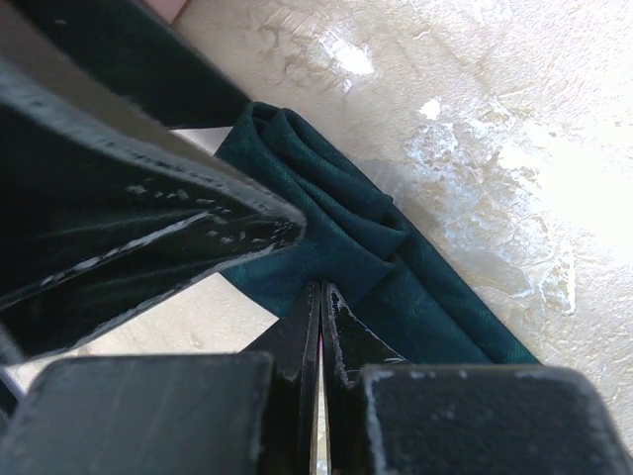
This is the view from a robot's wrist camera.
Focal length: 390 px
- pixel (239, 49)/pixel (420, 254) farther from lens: pixel (239, 49)
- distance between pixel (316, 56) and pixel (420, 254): 9.5 centimeters
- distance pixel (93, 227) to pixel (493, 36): 14.3 centimeters
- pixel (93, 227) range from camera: 8.5 centimeters
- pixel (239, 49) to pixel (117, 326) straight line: 13.9 centimeters
